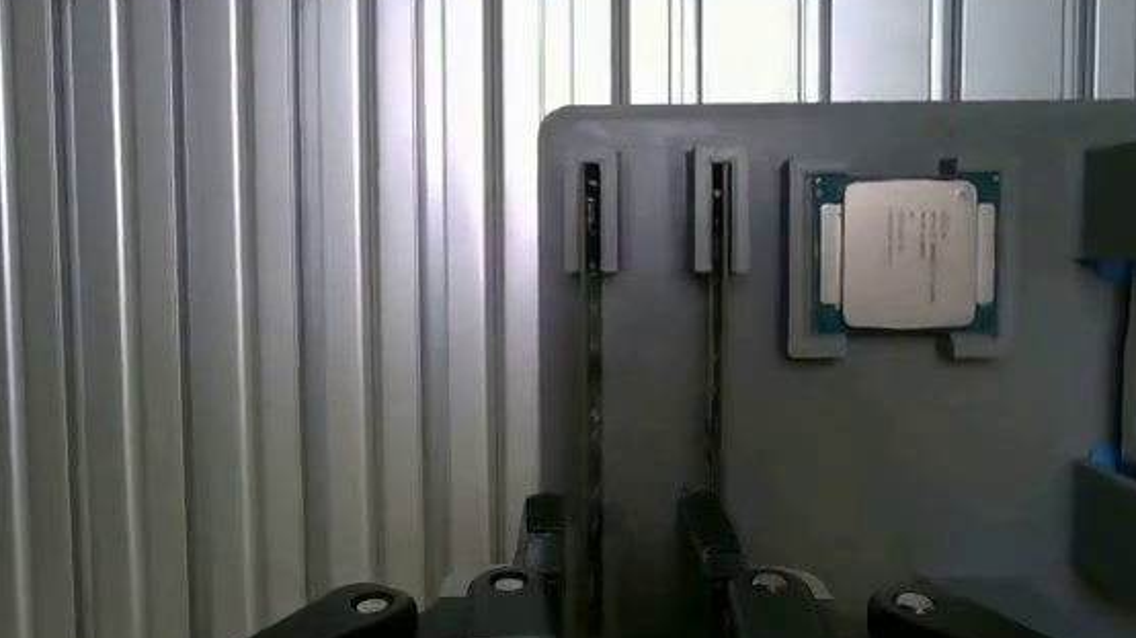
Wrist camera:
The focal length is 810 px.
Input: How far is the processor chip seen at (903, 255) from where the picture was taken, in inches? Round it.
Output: approx. 9 inches
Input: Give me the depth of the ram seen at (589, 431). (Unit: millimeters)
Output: approx. 238 millimeters
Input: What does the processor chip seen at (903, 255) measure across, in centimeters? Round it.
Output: approx. 4 centimeters
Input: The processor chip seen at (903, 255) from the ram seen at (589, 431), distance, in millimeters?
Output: approx. 103 millimeters
